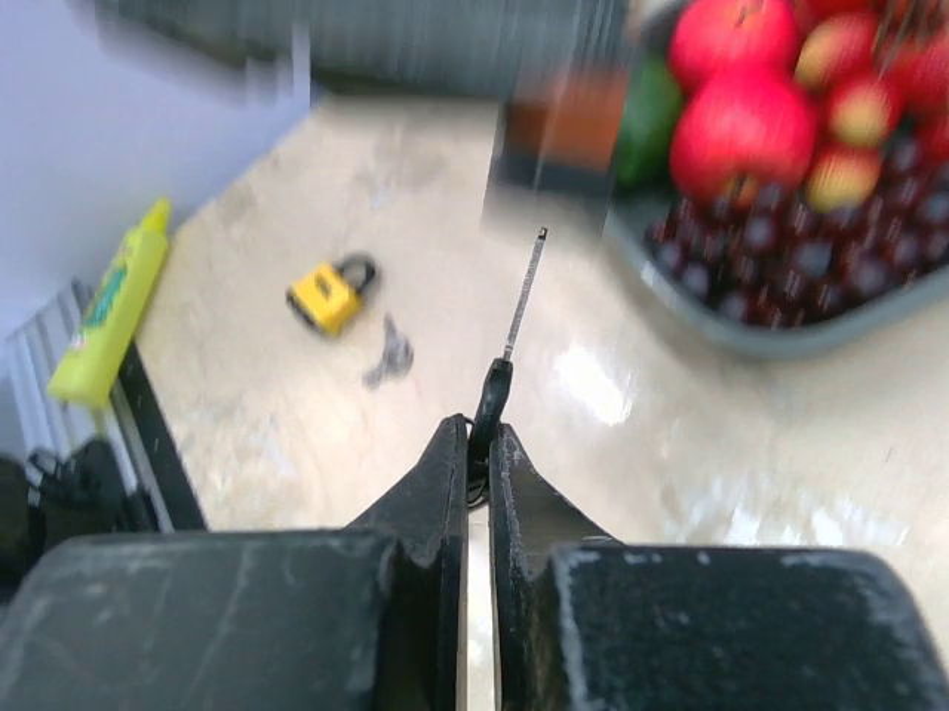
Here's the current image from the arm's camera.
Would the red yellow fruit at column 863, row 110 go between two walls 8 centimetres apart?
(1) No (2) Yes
2
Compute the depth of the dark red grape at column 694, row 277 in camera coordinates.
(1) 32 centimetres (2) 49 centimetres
1
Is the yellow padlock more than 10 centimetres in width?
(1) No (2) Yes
1
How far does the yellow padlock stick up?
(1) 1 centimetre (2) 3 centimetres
2
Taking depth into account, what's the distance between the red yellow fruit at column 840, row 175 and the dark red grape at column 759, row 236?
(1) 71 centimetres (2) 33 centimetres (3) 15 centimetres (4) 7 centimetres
4
